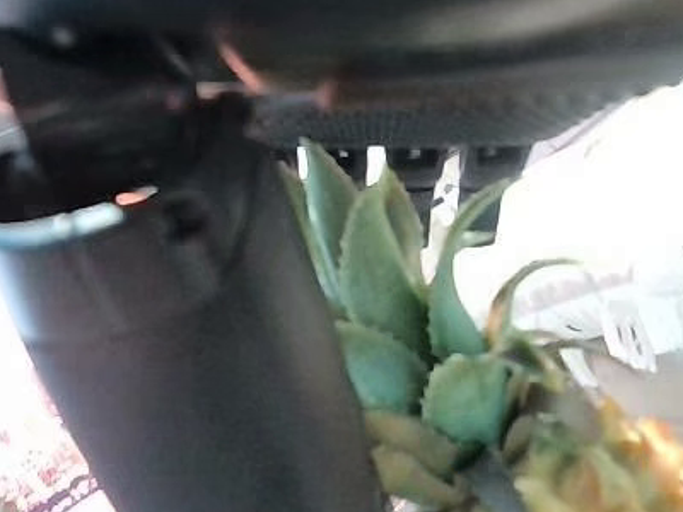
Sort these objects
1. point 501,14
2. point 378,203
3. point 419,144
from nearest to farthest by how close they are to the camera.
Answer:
point 501,14, point 419,144, point 378,203

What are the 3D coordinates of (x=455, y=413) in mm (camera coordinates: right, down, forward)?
(22, 31, 96)

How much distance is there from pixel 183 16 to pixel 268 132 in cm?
2.3

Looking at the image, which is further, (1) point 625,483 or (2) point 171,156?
(1) point 625,483

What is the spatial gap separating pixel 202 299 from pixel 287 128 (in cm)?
3.0

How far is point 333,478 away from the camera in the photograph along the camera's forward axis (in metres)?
0.076

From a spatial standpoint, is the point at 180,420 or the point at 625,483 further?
the point at 625,483

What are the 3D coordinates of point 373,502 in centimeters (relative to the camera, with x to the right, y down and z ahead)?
(0.5, 4.2, 8.4)

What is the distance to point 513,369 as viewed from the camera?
9.7 cm

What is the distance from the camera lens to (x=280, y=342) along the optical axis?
6.4cm

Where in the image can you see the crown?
[419,359]

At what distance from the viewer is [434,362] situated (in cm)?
10.2

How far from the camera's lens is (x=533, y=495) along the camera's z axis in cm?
9.2

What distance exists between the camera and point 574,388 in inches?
4.16

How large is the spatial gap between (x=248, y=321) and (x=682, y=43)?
5.6 centimetres

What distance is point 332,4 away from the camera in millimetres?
50

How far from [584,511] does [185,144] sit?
0.093m

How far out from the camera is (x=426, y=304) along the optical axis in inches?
4.06
